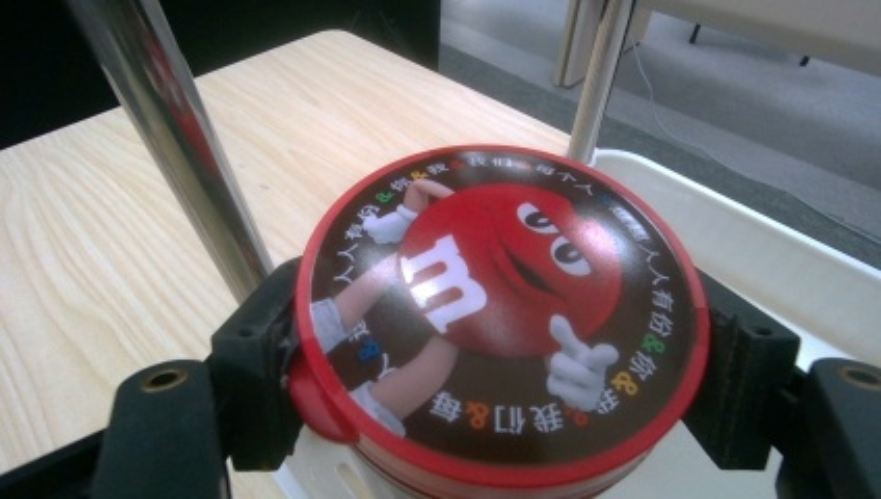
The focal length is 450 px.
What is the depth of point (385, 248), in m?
0.080
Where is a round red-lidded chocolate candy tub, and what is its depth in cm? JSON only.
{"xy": [503, 321], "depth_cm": 7.2}
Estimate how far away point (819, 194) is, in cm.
126.5
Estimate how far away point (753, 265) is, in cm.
21.0
